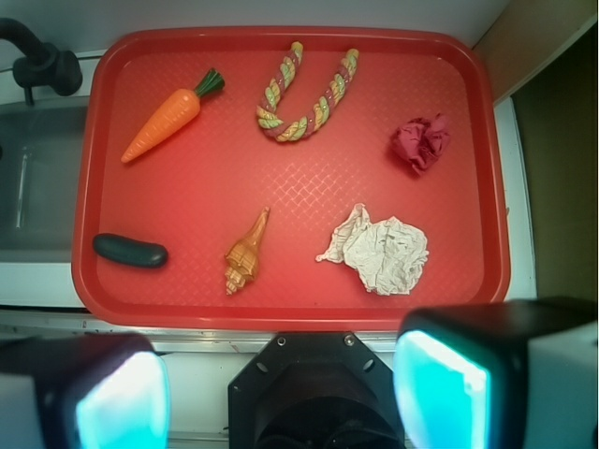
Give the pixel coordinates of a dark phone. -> The camera can't see the dark phone from here.
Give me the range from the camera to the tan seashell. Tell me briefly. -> Roughly 26.3 centimetres.
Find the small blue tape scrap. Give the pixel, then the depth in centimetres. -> I can't see the small blue tape scrap here.
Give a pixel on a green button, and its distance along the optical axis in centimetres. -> I can't answer that: there isn't a green button in the photo.
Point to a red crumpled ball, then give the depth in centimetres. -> <421, 141>, 28.2 centimetres
